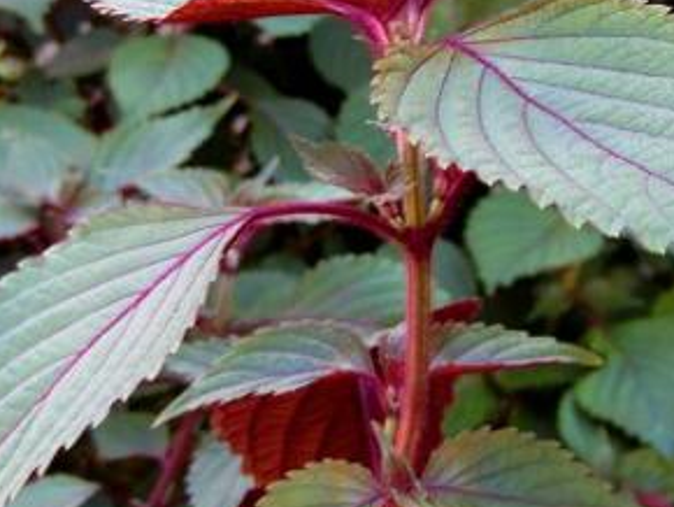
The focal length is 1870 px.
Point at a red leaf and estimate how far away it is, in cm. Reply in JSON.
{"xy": [296, 429], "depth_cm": 42.8}
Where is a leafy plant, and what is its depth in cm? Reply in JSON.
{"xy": [154, 277], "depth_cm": 36.7}
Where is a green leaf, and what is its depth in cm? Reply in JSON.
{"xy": [40, 377], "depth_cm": 35.2}
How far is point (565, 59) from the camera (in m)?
0.35
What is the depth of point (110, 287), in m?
0.37
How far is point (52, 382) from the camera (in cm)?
35.0
